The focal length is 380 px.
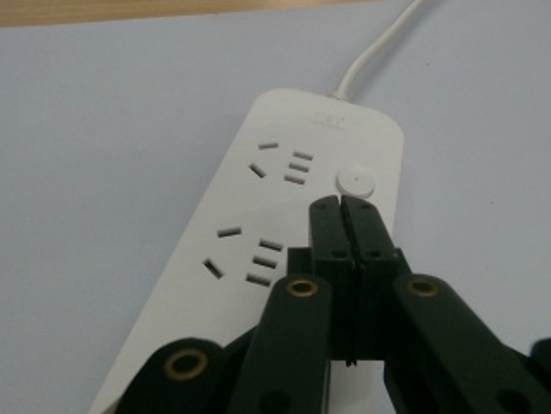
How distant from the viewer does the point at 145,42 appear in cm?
23.8

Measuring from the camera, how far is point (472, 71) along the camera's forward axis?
0.250 meters

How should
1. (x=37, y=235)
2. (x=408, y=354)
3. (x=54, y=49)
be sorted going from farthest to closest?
(x=54, y=49)
(x=37, y=235)
(x=408, y=354)

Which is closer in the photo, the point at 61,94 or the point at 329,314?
the point at 329,314

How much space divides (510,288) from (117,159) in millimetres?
187

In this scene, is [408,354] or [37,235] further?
[37,235]

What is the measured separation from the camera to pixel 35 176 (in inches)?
6.75

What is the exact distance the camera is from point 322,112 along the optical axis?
0.163m

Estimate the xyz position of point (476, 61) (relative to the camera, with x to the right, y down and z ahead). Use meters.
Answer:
(0.144, -0.105, 0.258)

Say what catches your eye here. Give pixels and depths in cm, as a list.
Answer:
- white power strip (281, 233): 12.5 cm

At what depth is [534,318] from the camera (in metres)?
0.148

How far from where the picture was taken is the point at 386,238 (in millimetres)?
83

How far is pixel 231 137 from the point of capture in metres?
0.195

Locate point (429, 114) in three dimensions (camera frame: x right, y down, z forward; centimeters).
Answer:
(9.3, -5.5, 21.8)

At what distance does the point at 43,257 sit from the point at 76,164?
0.048 metres

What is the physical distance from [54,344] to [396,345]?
0.384 ft

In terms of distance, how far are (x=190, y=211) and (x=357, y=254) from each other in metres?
0.102

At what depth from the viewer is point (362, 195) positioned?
137mm
